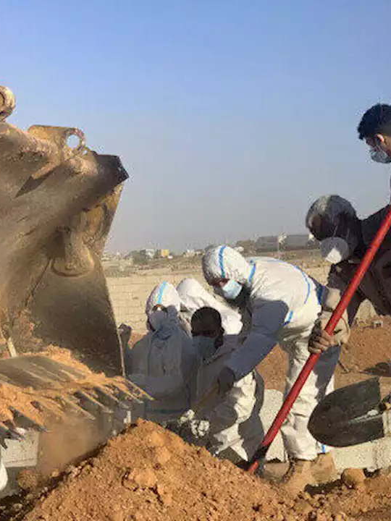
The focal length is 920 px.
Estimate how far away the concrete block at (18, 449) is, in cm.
632.8
